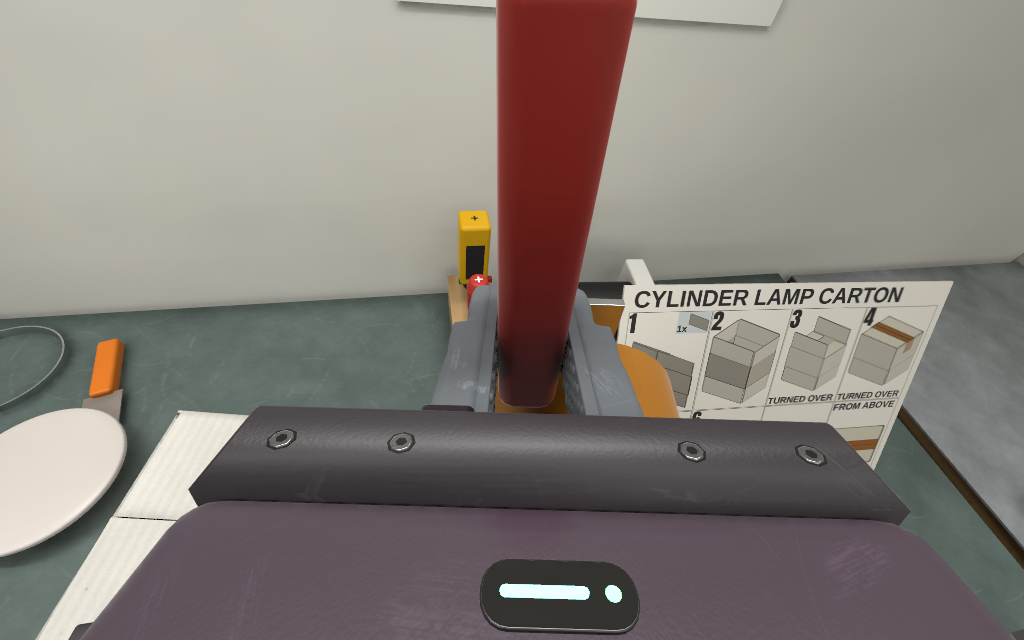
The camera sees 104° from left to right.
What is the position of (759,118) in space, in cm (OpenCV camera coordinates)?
(36.2, -29.4, 59.0)

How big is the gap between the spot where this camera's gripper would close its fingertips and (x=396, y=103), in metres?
0.442

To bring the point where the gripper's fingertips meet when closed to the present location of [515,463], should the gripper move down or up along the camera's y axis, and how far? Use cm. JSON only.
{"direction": "down", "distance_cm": 2.8}

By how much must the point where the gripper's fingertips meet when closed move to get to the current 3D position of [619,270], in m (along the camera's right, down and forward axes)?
(0.205, -0.093, 0.630)

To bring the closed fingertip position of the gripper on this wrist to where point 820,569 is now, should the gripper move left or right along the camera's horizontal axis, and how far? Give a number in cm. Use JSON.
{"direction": "right", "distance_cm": 3.3}

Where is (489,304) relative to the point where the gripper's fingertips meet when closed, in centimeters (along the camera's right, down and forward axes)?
(-1.5, -0.1, -1.9)

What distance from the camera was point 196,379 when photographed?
59.9cm

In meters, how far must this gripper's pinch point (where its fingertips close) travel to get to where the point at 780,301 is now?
0.426

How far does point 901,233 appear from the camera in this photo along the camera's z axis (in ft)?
2.809

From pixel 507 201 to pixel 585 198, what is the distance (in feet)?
0.053

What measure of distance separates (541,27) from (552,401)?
0.132 metres

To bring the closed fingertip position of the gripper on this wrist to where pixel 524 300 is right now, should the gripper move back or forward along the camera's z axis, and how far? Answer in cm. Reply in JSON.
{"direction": "back", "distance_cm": 5.7}

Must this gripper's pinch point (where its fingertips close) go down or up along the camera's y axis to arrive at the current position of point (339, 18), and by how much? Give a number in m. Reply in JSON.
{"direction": "up", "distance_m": 0.308}

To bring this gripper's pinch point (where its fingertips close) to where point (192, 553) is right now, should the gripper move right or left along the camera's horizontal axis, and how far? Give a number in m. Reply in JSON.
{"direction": "left", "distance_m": 0.048}

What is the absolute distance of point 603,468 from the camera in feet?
0.218

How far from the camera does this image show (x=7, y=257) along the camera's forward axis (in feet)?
1.829

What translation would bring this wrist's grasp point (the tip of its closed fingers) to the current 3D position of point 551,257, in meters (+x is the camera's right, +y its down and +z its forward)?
(0.003, -0.010, -0.069)

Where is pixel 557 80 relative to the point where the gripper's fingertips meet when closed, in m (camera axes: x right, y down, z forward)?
(0.001, -0.035, -0.098)

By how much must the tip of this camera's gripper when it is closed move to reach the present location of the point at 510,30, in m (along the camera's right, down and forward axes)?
(-0.007, -0.040, -0.102)
